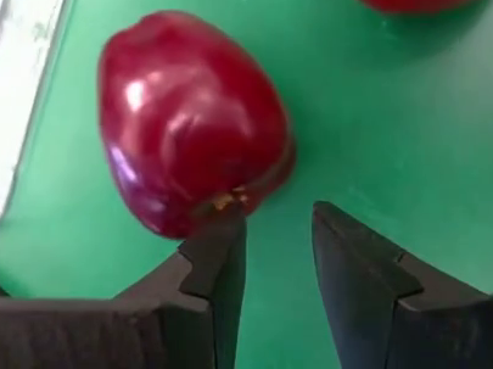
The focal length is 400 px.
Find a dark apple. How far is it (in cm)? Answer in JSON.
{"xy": [190, 119], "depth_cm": 12.1}
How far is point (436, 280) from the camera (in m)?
0.064
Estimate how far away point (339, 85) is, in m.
0.164
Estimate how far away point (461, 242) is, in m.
0.149
